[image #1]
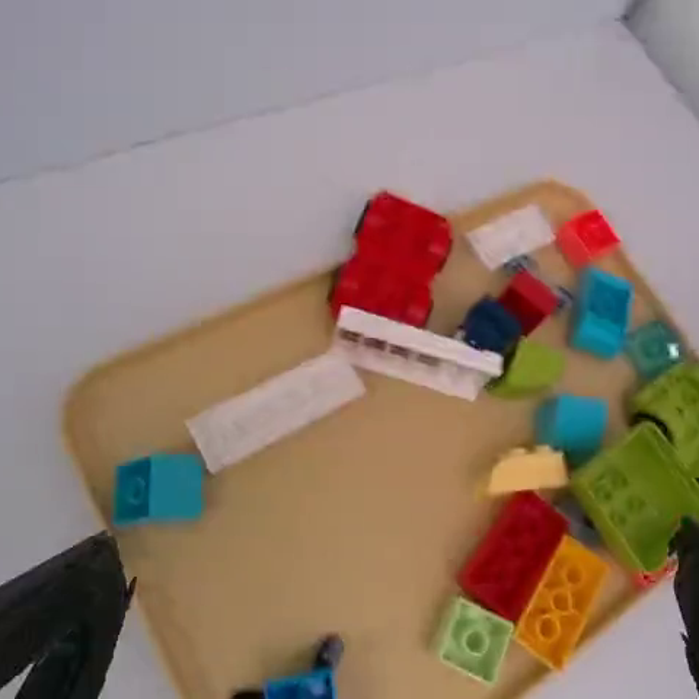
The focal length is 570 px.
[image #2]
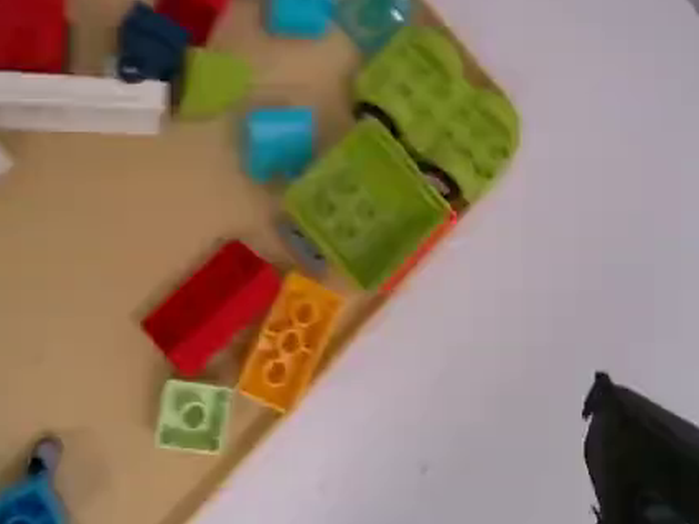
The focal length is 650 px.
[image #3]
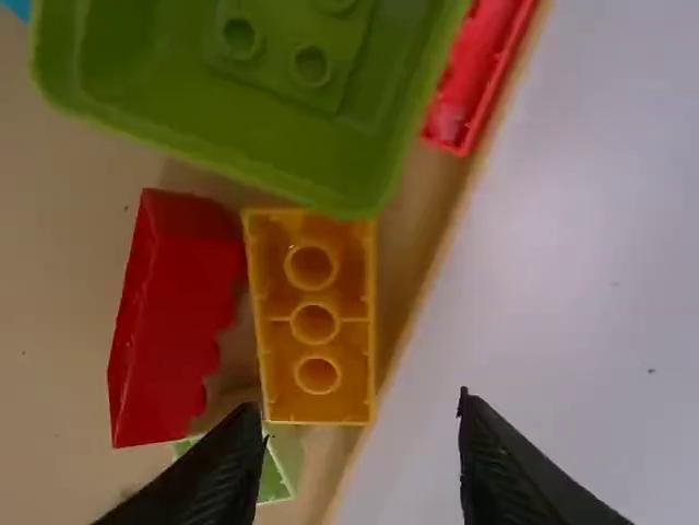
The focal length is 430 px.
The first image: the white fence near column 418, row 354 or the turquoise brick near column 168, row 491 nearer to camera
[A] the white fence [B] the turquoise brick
B
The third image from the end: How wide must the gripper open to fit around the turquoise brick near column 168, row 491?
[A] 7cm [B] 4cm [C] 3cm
B
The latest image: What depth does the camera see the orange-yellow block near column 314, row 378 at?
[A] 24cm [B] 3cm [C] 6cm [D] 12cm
D
